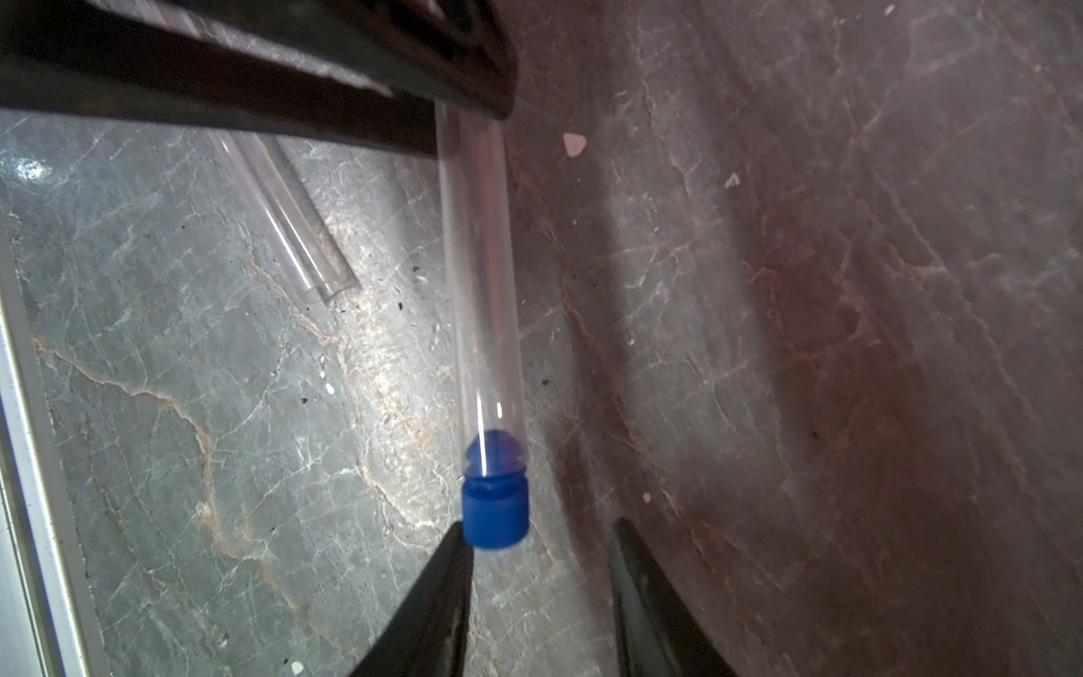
Relative to the test tube at (x=491, y=438), how far left/right, up/down and forward/back is the blue stopper at (x=494, y=497), using the camera's directions? A rough figure will do.
=> Right by 0 centimetres, down by 1 centimetre, back by 0 centimetres.
Does the blue stopper at (x=494, y=497) come in narrower than 3 centimetres? (Y/N)
=> Y.
